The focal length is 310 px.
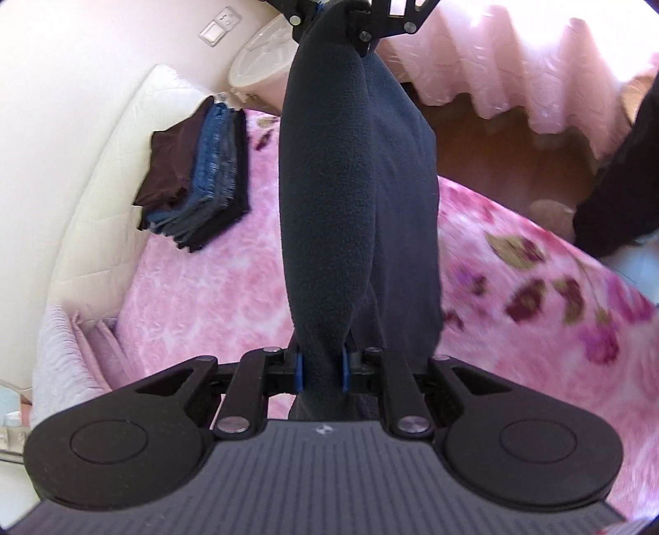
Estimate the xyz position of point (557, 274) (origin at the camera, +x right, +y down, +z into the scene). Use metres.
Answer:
(0.277, 0.008, 0.286)

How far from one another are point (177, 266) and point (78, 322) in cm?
51.9

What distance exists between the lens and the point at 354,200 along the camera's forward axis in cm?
11.6

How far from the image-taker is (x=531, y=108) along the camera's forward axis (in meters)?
0.71

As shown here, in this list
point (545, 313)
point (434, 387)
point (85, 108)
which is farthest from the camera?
point (85, 108)

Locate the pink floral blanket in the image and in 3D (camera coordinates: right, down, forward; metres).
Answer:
[198,288], at (-0.302, 0.051, 0.705)

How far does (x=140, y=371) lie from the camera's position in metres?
0.81

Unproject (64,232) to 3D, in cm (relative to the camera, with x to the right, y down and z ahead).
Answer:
(-101.1, -13.7, 88.5)

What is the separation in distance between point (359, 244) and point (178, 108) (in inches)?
38.27

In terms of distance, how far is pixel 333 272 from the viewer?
0.382 feet

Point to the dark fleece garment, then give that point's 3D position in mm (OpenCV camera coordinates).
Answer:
(330, 198), at (3, -27, 116)

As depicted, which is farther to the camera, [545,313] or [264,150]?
[264,150]

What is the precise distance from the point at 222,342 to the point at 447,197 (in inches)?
19.98

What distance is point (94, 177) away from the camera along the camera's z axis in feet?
2.63

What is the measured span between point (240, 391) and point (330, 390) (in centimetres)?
5.4

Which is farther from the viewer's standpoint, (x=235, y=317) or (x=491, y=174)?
(x=491, y=174)

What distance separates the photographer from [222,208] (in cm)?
63.9

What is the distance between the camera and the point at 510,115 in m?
0.84

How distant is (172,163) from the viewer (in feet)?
1.90
